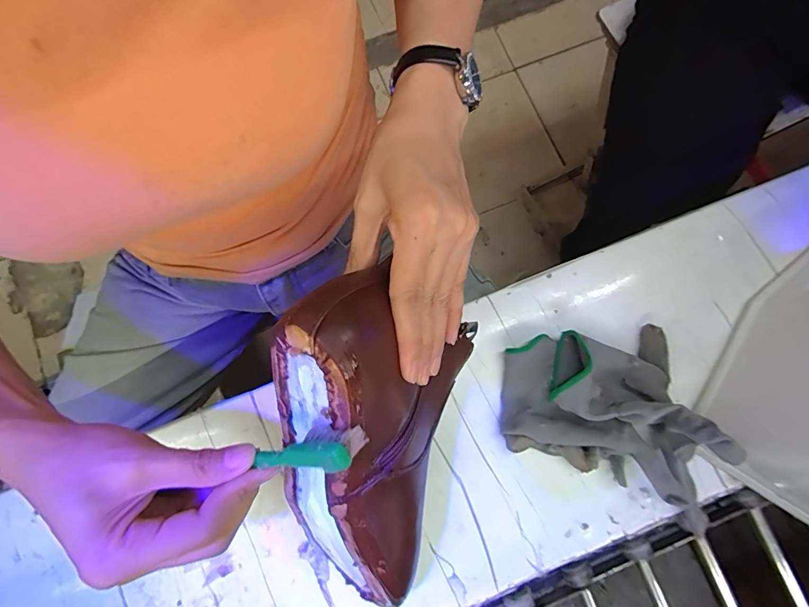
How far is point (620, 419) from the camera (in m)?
0.292
